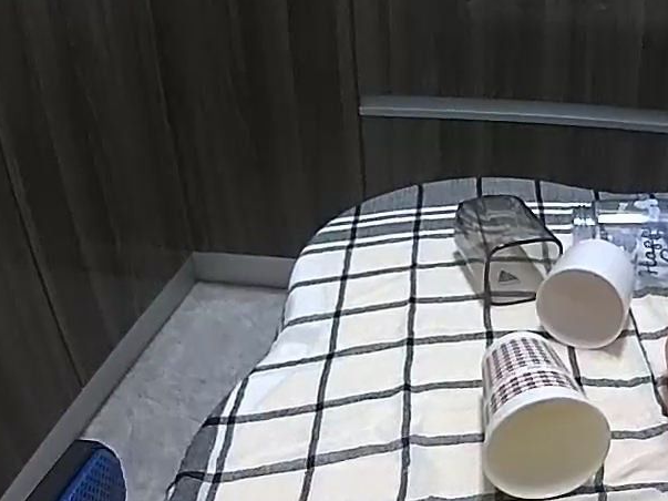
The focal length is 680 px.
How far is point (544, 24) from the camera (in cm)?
103.4
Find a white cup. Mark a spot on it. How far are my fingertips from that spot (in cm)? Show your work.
Where the fingertips would meet: at (403, 428), depth ≈ 13.1 cm
White cup: at (550, 432), depth ≈ 36.0 cm
Ahead = object depth - fingertip depth = 36.0 - 13.1 = 22.9 cm
Right of the fingertips ≈ 8.0 cm
Down from the fingertips ≈ 6.5 cm
Straight-line distance = sqrt(ahead^2 + right^2 + down^2) = sqrt(22.9^2 + 8.0^2 + 6.5^2) = 25.1 cm
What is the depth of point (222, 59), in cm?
117.3
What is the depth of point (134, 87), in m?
1.125
